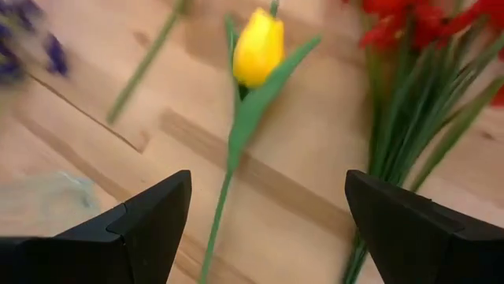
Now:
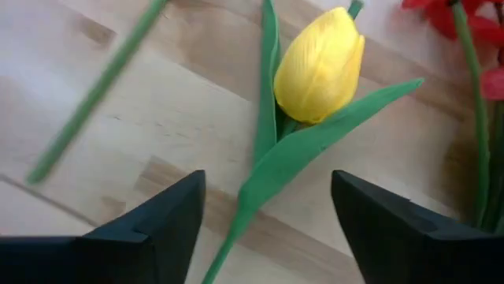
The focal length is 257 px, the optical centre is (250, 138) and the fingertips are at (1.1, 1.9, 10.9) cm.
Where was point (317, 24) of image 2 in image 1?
[250, 21]
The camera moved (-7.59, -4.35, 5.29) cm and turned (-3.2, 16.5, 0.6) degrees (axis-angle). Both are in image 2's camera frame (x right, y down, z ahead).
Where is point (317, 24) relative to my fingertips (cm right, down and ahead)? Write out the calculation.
Same point in image 1: (250, 21)
Lens distortion: small
With the camera's turn undone = (250, 21) rotated by (3.2, -16.5, -0.6) degrees = (171, -2)
Parallax in x = 171 - 317 = -146 px
Pixels from centre = 171 - 250 = -79 px
Depth = (focal length · move right - pixels from centre · move ahead) / parallax = (257 · (-7.59) - (-79) · 5.29) / (-146) = (-1950.63 - (-417.91)) / (-146) = -1532.72 / (-146) = 10.5 cm
Right of the camera = (x - centre x) · depth / focal length = (317 - 250) · 10.5 / 257 = 2.7 cm
Down from the camera = (y - centre y) · depth / focal length = (24 - 138) · 10.5 / 257 = -4.7 cm
From the fingertips = (right, down, depth) - fingertips = (2.7, -4.7, 10.5) - (1.1, 1.9, 10.9) = (1.6, -6.6, -0.4) cm
Between the fingers? no
